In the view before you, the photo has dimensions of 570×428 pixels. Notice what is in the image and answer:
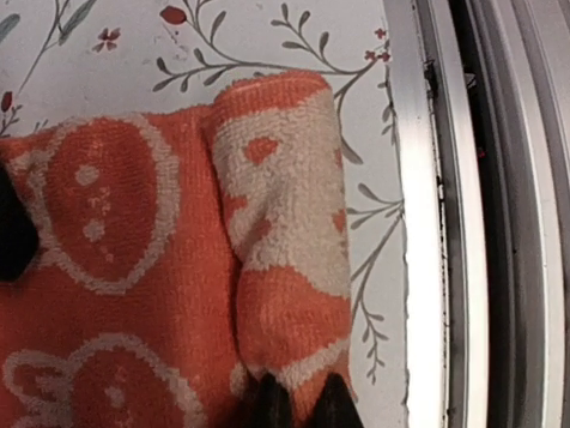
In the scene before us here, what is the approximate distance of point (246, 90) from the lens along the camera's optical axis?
0.09 metres

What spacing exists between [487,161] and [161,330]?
128 mm

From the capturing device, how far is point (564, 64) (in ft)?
0.43

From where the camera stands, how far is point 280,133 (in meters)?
0.09

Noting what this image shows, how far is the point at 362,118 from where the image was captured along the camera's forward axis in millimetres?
125

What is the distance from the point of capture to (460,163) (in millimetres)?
142

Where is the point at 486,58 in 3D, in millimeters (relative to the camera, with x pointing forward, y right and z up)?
(141, 81, 62)

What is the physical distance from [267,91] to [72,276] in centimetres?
7.2

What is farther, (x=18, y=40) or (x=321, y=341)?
(x=18, y=40)

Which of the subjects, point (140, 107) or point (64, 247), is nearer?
point (64, 247)

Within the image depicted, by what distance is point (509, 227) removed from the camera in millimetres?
136

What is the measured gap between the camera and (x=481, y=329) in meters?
0.13

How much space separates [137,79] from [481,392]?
162mm

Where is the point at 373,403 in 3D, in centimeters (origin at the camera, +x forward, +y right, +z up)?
(10.9, 2.5, -5.6)

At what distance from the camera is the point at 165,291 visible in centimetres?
9.8

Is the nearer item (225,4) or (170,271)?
(170,271)

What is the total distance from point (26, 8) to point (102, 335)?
5.25 inches

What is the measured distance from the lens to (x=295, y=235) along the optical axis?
8.9cm

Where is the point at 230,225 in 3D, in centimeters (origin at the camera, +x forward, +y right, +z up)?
(9.6, -1.3, -0.3)

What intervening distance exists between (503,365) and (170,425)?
0.378 feet

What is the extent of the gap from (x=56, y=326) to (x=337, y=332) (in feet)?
0.25
